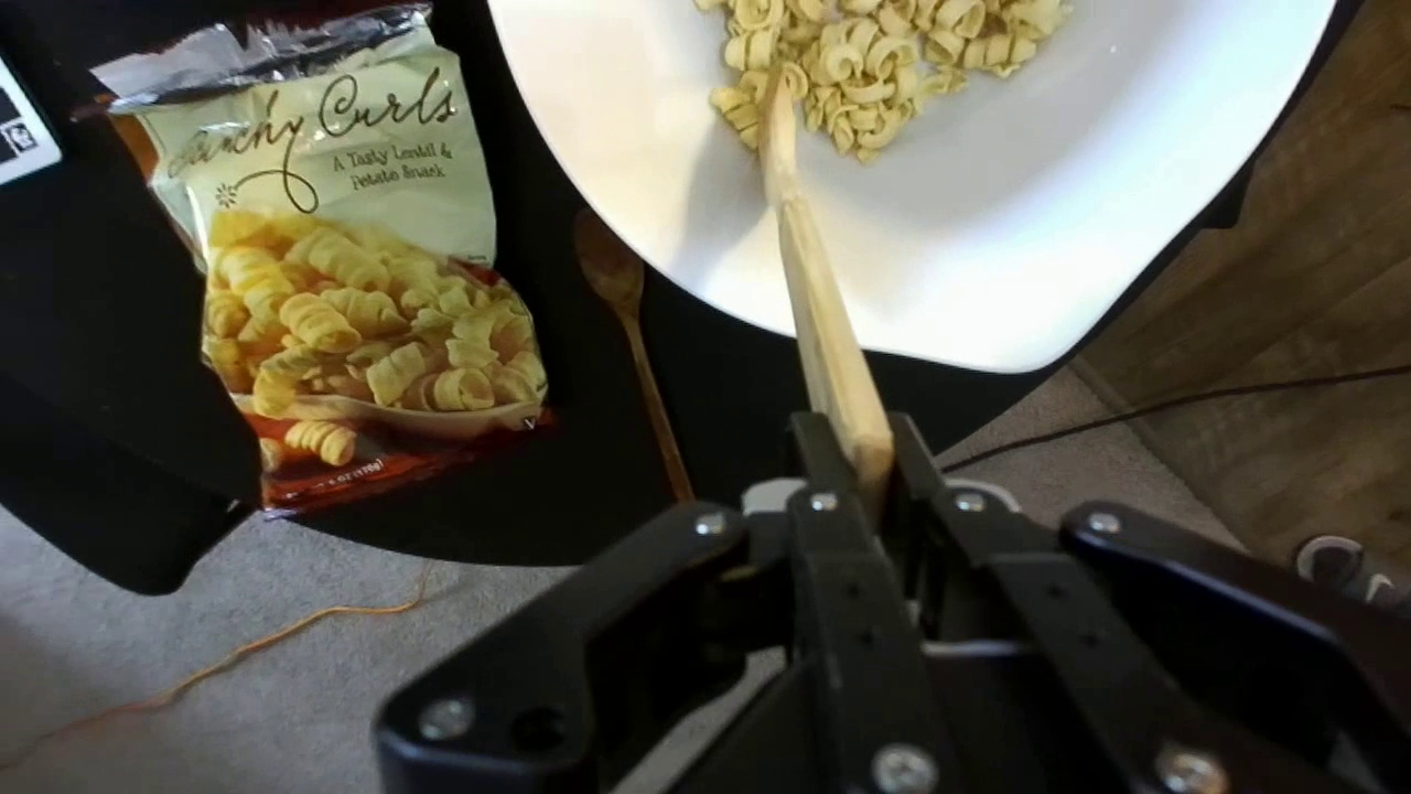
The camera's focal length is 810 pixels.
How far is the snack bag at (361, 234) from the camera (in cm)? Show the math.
Real span ≈ 16.6 cm
Edges: (205, 290), (489, 190)
Span in pixels = sqrt((489 - 205)^2 + (290 - 190)^2) = 301 px
Depth = focal length * real span / span in pixels = 810 * 16.6 / 301 = 44.7 cm
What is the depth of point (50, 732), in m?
2.086
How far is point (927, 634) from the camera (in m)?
0.130
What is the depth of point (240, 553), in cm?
172.7
